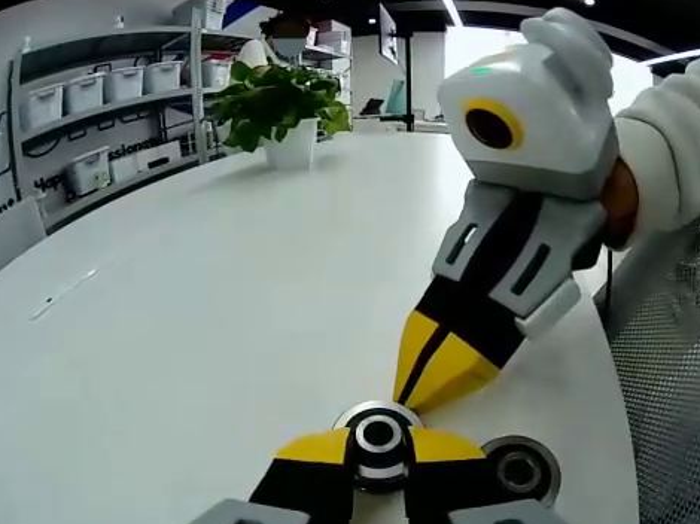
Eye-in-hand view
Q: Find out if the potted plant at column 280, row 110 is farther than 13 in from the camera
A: yep
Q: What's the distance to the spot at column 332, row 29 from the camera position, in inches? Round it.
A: approximately 146 in
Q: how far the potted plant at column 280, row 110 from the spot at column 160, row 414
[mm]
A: approximately 706 mm
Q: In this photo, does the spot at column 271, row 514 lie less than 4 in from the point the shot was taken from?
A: yep
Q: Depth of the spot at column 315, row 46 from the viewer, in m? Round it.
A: approximately 3.29 m
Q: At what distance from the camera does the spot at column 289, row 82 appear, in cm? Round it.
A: approximately 66 cm
